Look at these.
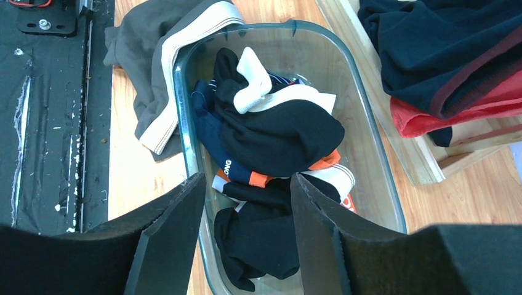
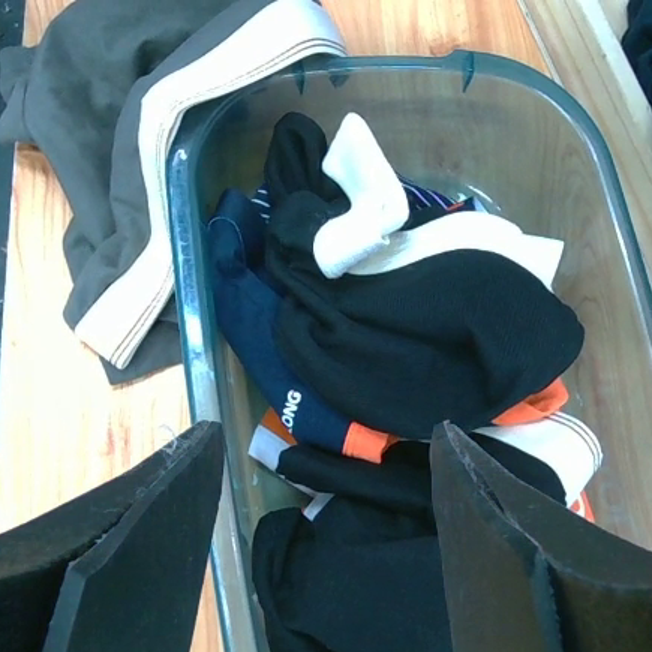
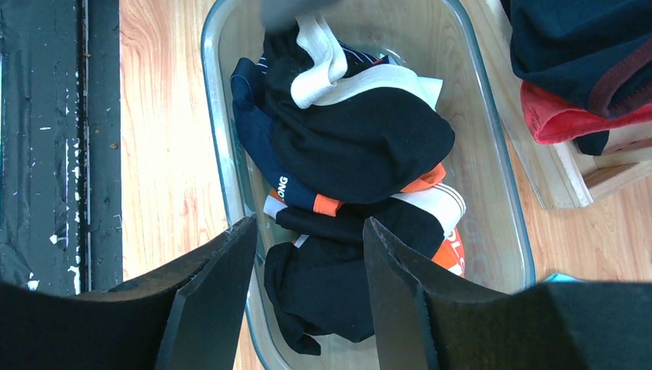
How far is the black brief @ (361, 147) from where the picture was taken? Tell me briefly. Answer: 256 mm or so.
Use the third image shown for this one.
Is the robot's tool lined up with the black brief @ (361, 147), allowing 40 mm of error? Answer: no
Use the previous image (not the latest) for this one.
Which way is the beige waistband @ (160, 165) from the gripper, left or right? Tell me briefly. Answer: Left, as far as I can tell.
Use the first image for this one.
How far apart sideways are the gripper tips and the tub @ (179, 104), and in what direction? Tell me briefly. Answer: That's 86 mm left.
